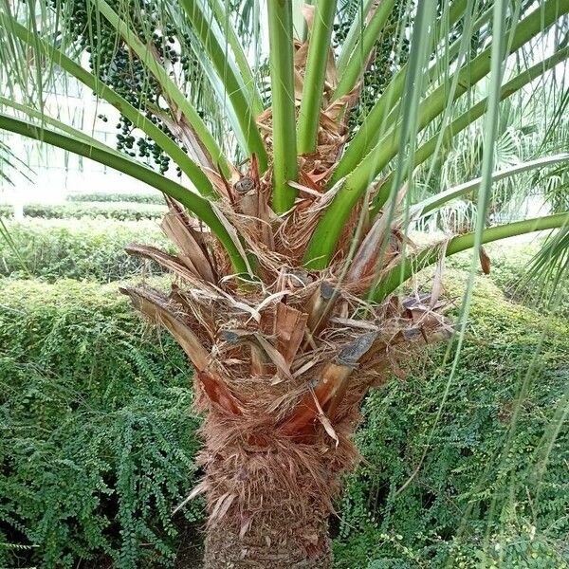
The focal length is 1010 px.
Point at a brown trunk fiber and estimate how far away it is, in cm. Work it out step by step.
Location: (269, 546)
Opposite edges: (206, 549), (330, 543)
Span in pixels = √((330 − 206)² + (549 − 543)²) = 124 px
True span ≈ 30.0 cm
Distance from the camera = focal length × true span / span in pixels = 1010 × 30.0 / 124 = 244.4 cm
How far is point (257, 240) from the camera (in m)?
2.27
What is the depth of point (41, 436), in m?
3.33
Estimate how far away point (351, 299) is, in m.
2.28
